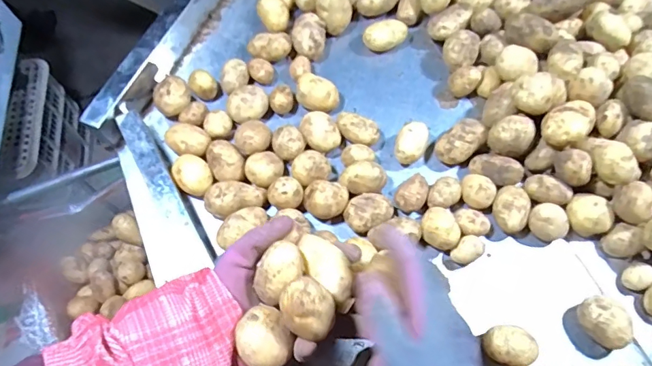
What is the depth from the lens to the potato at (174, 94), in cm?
54.9
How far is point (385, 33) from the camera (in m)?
0.573
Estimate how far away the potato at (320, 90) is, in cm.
55.3
